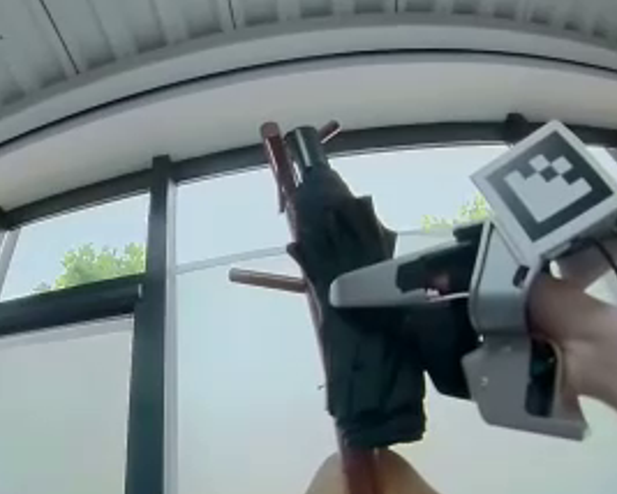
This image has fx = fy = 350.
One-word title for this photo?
Grasp
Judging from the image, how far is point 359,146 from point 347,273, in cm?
140.3
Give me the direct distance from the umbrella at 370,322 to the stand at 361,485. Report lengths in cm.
12.5
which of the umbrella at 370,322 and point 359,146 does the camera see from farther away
point 359,146
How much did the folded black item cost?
The photo doesn't show its price, so I can't tell.
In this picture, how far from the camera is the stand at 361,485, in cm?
23.6
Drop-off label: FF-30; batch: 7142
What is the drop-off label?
The drop-off label is FF-30.
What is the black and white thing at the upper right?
It is a square marker with a pixelated pattern.
